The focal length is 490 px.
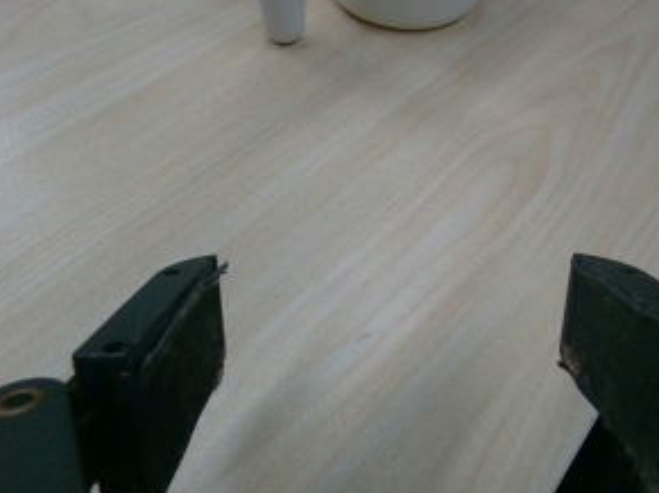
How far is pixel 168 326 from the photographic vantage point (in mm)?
75

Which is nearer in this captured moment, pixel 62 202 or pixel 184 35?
pixel 62 202

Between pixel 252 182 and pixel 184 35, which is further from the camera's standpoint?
pixel 184 35

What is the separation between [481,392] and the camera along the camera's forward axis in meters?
0.126

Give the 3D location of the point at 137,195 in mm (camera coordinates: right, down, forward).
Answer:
(-63, -17, 164)

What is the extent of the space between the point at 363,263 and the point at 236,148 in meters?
0.065

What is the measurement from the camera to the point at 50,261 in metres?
0.149

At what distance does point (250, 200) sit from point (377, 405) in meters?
0.078

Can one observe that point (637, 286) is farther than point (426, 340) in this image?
No

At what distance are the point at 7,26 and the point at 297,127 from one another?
0.462 feet

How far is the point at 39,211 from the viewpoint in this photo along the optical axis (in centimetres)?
16.0

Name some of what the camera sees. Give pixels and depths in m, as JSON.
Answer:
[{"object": "white toothbrush handle", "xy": [279, 10], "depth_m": 0.195}]

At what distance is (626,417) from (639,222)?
4.14 inches

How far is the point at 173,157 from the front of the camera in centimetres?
17.4

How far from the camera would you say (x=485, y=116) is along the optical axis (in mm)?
187

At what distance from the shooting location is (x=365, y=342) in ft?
0.440

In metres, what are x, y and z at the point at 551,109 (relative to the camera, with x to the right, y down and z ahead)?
(0.088, -0.054, 0.189)

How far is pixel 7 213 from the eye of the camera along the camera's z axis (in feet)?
0.523
